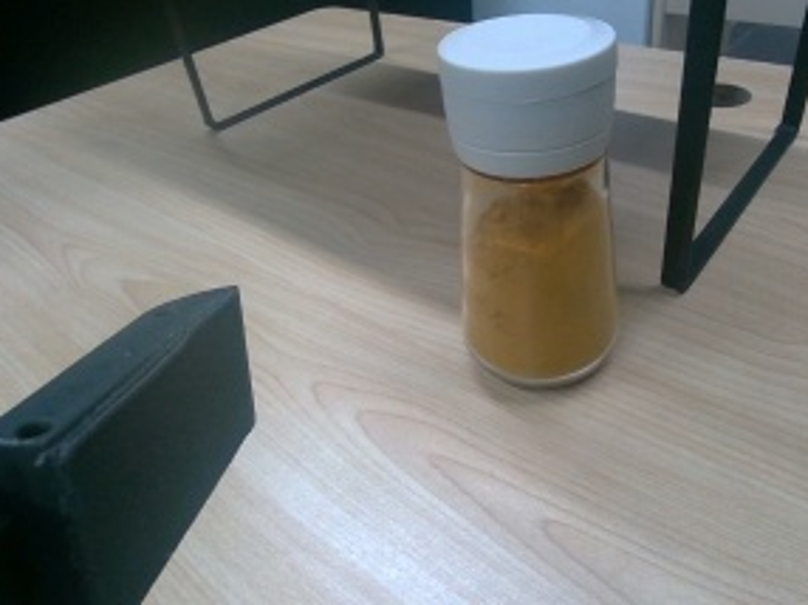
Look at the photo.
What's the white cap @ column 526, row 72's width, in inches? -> I'd say 2.2 in.
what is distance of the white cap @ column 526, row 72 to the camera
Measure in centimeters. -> The camera is 19.4 cm from the white cap @ column 526, row 72.
